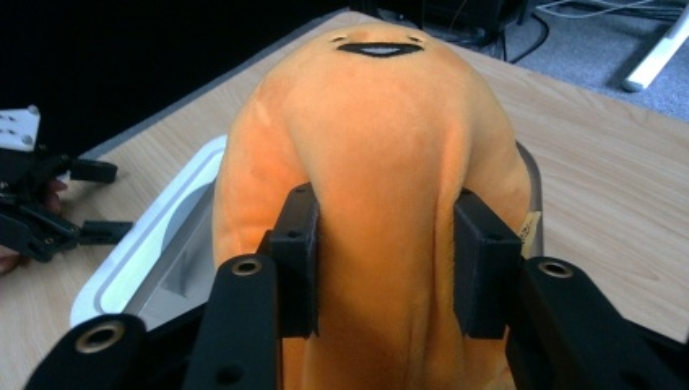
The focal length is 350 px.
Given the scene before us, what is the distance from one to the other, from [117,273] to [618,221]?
0.433 meters

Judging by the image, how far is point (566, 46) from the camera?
57.67 inches

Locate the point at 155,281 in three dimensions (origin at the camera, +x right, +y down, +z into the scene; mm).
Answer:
(-89, 41, 165)

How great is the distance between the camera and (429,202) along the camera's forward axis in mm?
93

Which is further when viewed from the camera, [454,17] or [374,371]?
[454,17]

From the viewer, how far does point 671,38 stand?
4.445 ft

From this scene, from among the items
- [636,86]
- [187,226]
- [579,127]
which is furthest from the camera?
[636,86]

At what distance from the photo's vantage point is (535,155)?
34.3cm

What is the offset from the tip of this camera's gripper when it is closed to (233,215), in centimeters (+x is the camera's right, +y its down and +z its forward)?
(-4.6, 0.0, 0.6)

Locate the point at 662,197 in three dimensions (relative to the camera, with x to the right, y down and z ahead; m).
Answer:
(0.270, 0.003, 0.297)

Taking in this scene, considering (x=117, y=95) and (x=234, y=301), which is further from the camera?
(x=117, y=95)

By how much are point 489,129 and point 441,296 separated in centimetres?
5.7

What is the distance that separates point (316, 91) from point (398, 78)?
0.023 m

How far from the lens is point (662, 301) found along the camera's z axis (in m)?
0.247

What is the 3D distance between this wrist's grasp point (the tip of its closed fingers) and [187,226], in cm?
11.4

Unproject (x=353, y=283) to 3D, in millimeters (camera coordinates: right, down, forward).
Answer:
(3, 24, 93)

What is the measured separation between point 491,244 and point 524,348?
0.072 feet

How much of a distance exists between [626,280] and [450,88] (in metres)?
0.254

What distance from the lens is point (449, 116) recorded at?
3.77 inches

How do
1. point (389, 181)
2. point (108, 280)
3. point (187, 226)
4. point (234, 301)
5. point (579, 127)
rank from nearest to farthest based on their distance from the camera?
point (234, 301)
point (389, 181)
point (187, 226)
point (108, 280)
point (579, 127)

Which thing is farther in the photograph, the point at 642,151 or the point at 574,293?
the point at 642,151

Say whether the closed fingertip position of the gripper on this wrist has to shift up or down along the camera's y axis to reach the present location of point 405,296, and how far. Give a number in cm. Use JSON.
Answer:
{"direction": "down", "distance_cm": 2.0}

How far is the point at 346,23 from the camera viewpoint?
1.831ft

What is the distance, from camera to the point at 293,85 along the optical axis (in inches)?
4.11

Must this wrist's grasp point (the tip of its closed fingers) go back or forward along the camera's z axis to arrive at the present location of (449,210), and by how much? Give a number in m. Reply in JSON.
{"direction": "back", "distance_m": 0.017}

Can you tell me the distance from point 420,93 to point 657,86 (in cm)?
160.3

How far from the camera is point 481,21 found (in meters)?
1.422
